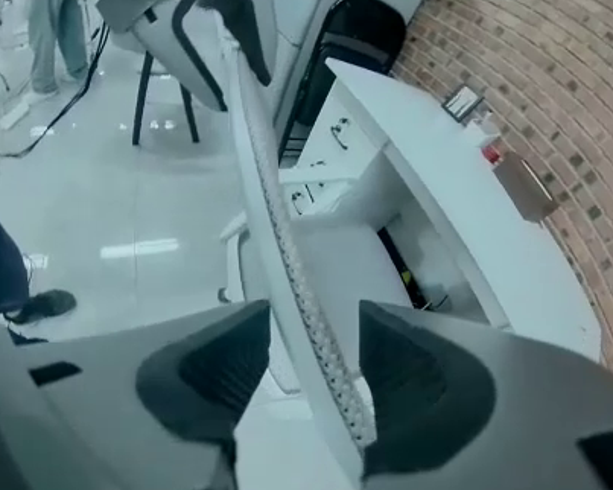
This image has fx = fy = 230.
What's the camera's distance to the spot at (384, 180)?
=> The depth is 0.713 m.
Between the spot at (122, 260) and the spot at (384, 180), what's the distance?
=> roughly 0.998 m
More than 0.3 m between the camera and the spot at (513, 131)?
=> Yes.
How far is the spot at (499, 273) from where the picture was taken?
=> That's 0.354 m.
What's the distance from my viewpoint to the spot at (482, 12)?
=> It's 0.462 m away.
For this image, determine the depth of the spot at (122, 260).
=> Somewhere near 0.754 m.
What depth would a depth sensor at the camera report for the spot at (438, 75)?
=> It's about 0.743 m away.
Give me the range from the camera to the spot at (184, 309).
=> Approximately 0.781 m.
